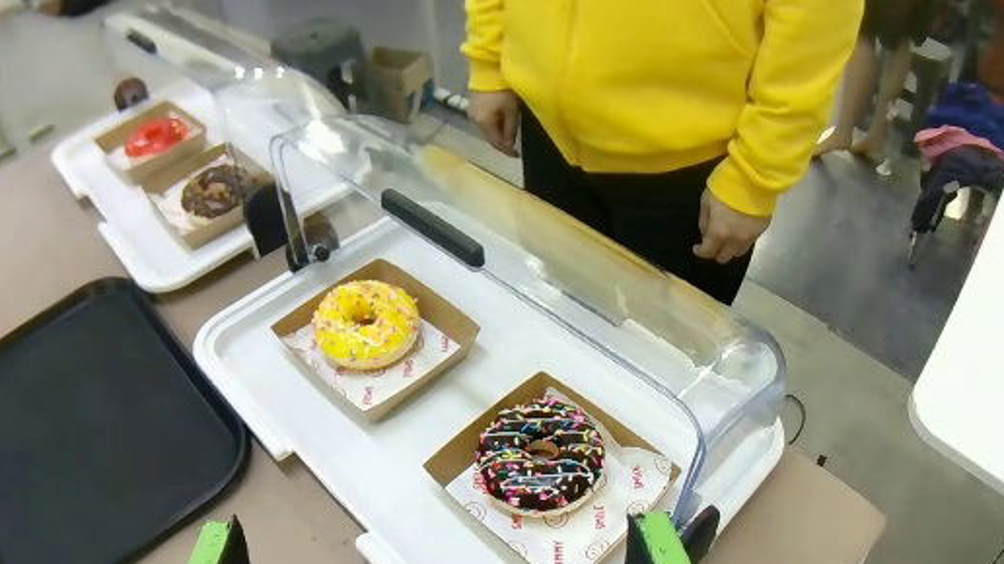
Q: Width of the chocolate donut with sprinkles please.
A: 90 mm
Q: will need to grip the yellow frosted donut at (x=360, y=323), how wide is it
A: 93 mm
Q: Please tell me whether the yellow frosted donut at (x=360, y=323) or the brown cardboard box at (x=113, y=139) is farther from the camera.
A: the brown cardboard box
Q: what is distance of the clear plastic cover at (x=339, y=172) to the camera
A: 515 mm
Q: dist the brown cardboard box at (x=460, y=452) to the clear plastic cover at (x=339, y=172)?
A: 228 mm
